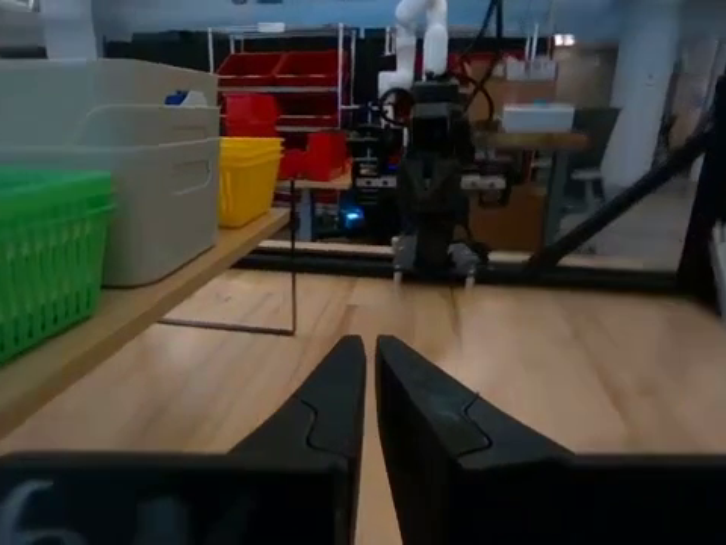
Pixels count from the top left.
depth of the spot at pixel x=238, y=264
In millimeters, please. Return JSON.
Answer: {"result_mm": 798}
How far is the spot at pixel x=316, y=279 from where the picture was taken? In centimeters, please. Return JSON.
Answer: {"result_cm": 75.4}
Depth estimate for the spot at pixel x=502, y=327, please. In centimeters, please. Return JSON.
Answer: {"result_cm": 60.1}
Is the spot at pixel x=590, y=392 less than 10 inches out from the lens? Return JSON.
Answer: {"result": false}
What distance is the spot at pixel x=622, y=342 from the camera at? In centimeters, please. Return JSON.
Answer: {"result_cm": 57.3}
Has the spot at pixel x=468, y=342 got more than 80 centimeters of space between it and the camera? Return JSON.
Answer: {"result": false}
